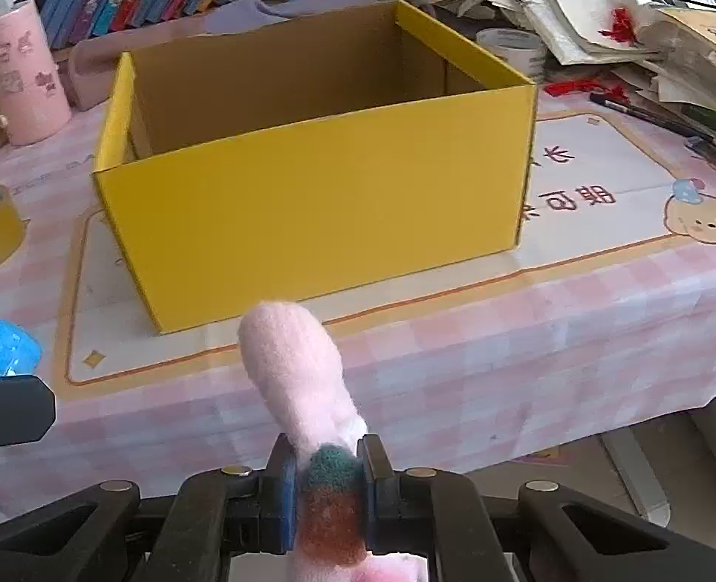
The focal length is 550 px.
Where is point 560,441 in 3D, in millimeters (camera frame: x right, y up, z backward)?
(171, -124, -432)

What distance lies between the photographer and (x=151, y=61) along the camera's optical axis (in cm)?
39.8

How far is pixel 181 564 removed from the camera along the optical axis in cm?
6.2

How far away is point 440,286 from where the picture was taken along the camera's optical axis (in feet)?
1.111

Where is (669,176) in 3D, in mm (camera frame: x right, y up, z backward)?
(275, 103, -428)

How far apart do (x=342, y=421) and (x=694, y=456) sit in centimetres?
115.6

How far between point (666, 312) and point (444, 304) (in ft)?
0.529

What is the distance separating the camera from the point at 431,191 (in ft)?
1.006

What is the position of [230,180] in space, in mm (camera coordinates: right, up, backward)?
(-62, 55, -264)

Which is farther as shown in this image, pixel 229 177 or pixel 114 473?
pixel 114 473

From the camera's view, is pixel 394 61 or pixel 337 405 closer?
pixel 337 405

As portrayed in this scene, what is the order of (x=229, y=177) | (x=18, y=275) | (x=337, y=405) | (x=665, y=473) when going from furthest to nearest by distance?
(x=665, y=473) → (x=18, y=275) → (x=229, y=177) → (x=337, y=405)

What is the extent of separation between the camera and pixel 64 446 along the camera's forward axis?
0.929 feet

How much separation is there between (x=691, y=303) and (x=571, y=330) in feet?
0.349

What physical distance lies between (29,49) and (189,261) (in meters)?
0.421

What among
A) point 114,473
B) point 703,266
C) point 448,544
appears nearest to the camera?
point 448,544

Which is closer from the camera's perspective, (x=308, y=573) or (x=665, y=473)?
(x=308, y=573)

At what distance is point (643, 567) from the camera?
5.7 cm

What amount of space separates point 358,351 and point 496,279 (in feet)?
0.335

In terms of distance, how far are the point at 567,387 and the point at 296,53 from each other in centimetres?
33.6

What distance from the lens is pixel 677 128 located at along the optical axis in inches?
19.08

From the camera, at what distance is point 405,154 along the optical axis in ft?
0.933

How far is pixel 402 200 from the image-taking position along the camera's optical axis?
30.5 centimetres
